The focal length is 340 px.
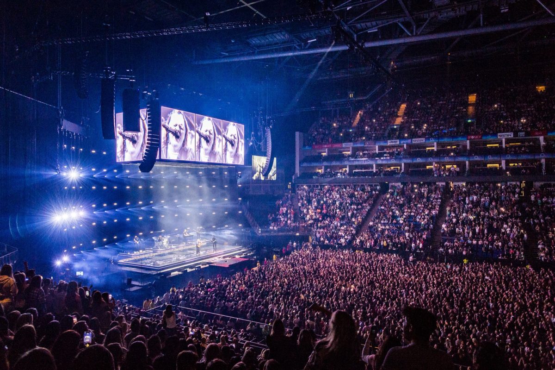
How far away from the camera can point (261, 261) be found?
21953 millimetres

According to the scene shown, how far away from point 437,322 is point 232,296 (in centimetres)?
660

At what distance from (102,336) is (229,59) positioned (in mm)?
18267

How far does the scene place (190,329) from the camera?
8477 mm

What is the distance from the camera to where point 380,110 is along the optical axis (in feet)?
117

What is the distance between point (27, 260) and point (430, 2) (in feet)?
68.6

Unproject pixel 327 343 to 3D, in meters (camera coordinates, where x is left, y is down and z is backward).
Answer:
(-0.36, 1.14, -2.47)

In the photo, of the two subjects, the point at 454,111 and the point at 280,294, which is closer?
the point at 280,294

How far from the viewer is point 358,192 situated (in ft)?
98.8

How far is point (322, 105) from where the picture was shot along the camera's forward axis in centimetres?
3697

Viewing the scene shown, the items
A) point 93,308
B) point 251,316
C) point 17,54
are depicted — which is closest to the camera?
point 93,308

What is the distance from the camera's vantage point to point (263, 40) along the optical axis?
1909cm

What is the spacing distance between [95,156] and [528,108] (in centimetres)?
3285

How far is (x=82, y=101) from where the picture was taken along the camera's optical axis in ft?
55.0

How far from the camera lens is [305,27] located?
17266 mm

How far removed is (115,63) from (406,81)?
27.9m

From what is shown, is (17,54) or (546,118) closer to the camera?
(17,54)

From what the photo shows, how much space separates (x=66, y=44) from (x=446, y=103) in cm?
3099

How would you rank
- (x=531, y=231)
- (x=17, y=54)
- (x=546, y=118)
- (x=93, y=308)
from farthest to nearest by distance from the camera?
(x=546, y=118)
(x=531, y=231)
(x=17, y=54)
(x=93, y=308)

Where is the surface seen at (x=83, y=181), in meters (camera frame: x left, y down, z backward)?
(9.93, -0.19, -17.47)

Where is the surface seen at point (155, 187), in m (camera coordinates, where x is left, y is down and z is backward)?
(8.22, 0.19, -23.02)

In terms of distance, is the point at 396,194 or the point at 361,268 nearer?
the point at 361,268

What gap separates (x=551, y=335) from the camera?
8.63m
